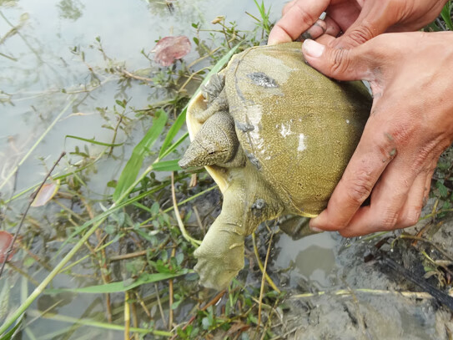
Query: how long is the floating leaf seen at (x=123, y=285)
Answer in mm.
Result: 125 mm
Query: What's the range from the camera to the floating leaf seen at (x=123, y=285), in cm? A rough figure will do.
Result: 32 cm
